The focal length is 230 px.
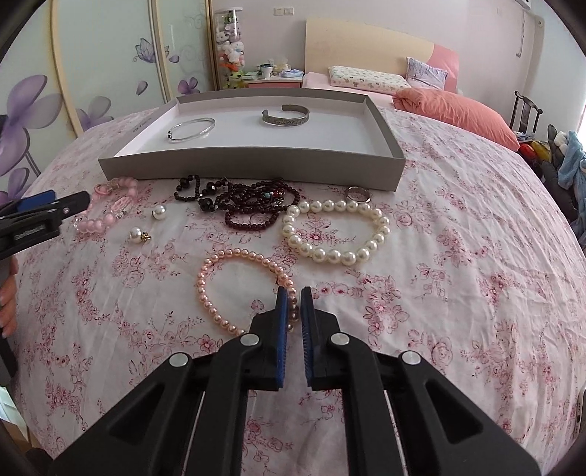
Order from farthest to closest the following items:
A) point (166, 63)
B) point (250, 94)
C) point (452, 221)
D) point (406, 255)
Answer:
point (166, 63)
point (250, 94)
point (452, 221)
point (406, 255)

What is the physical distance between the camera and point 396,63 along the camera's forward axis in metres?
1.469

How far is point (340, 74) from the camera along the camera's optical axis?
139.1 cm

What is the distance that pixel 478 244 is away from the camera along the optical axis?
152 millimetres

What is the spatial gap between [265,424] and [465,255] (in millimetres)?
178

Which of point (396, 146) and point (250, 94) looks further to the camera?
point (250, 94)

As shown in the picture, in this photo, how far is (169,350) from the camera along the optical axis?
106 mm

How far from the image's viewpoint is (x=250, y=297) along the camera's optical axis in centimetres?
12.9

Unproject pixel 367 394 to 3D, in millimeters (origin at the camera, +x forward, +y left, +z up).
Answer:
(51, -21, -43)

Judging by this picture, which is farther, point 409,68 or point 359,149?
point 409,68

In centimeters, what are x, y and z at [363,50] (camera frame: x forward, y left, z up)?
(144.2, -61.7, 163.9)

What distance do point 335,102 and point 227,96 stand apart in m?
0.173

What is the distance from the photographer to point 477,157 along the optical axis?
26.1 centimetres

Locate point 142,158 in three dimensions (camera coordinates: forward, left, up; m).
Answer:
(0.181, 0.148, 0.078)

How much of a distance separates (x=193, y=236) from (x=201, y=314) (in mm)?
62

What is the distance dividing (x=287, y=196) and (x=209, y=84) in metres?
2.221

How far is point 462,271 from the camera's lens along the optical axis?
0.136 meters

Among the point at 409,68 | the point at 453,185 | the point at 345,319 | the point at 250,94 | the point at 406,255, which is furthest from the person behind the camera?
the point at 409,68

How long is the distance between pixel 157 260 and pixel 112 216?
3.45 inches

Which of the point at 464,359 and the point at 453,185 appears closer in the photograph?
the point at 464,359

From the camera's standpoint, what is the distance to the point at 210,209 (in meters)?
0.170

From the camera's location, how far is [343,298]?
0.128 metres

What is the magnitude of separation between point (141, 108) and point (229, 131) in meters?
1.301
